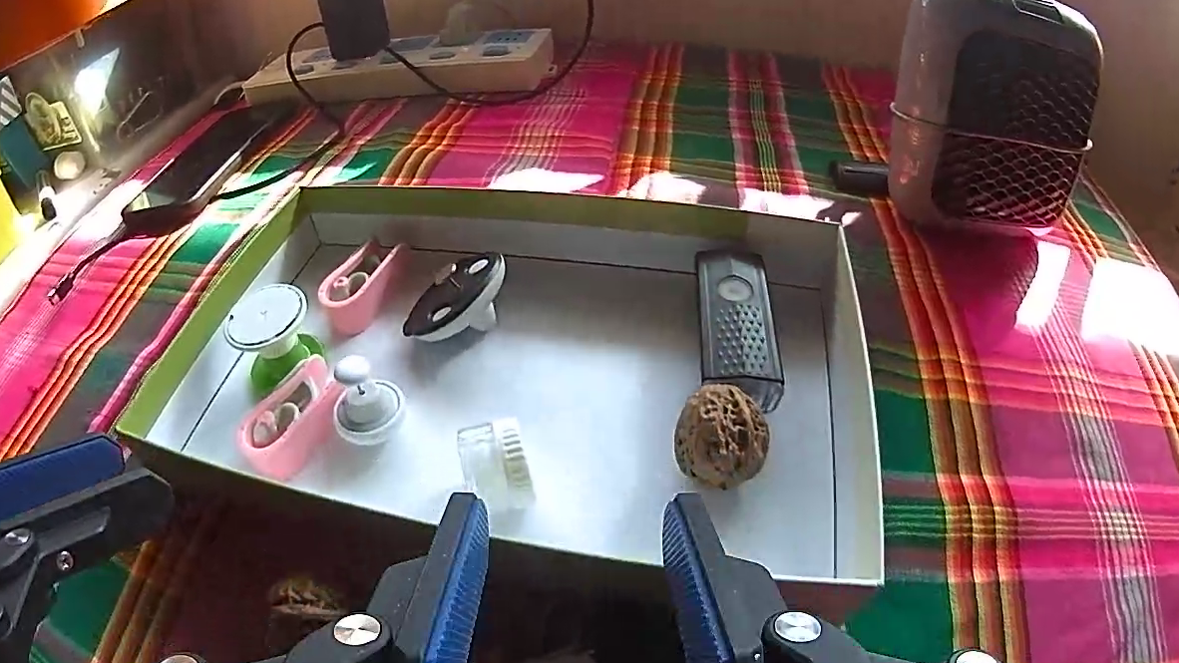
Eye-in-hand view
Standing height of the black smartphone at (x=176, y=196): 0.6 in.
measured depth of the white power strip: 15.3 in.
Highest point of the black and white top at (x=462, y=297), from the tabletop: 1.1 in.
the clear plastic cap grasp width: 0.7 in.
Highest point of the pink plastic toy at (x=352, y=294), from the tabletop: 0.8 in.
